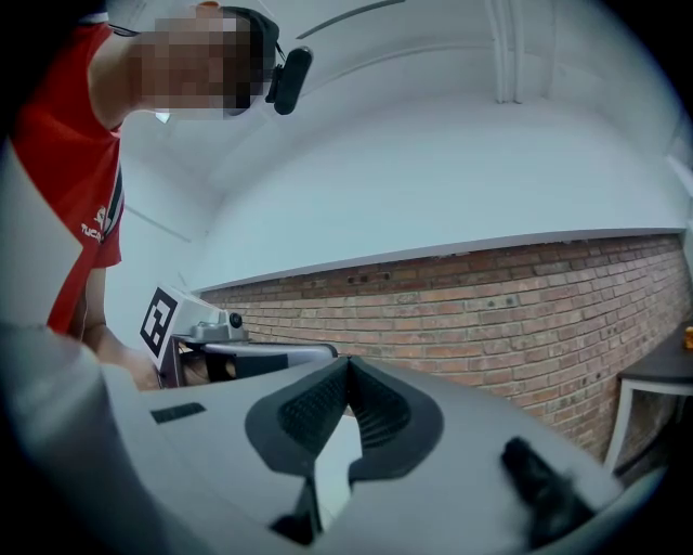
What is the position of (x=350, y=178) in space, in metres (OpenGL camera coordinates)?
(0.005, 0.640, -0.960)

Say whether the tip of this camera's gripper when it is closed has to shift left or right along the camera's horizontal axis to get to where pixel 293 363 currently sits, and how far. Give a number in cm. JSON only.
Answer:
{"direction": "left", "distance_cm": 3.4}

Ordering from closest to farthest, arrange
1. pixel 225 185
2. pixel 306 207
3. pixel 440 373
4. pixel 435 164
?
pixel 440 373
pixel 435 164
pixel 306 207
pixel 225 185

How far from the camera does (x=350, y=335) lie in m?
0.775

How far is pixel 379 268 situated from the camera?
830 mm

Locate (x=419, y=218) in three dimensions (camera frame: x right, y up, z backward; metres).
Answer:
(0.311, 0.262, -0.670)

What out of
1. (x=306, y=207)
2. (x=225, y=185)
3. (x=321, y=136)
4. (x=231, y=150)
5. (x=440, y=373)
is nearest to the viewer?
(x=440, y=373)

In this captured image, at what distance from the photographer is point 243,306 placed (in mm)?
1240

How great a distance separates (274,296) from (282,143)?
1.890 meters

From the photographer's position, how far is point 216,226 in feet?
6.402

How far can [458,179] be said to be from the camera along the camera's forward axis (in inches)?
25.37

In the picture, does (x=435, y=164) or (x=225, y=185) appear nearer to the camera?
(x=435, y=164)

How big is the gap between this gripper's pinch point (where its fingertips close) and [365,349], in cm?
68.1

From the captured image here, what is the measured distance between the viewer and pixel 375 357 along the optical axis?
691 millimetres

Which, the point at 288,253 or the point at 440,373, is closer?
the point at 440,373

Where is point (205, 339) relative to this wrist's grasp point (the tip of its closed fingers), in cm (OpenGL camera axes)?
(-12.0, -0.2, -0.4)

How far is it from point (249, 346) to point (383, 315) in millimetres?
685

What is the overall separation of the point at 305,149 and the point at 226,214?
4.575 feet

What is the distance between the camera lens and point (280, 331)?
38.12 inches

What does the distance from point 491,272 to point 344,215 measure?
775 millimetres

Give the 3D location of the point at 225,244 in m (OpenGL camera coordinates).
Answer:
(-1.343, 0.358, -1.509)

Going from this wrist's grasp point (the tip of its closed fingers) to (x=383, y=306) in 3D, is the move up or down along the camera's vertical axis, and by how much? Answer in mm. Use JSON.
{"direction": "down", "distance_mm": 84}

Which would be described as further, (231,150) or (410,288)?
(231,150)

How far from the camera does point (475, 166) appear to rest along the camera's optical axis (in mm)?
622

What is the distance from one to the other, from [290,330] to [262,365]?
925 mm

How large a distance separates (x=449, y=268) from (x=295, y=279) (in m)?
0.911

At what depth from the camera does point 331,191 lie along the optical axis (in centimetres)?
99.0
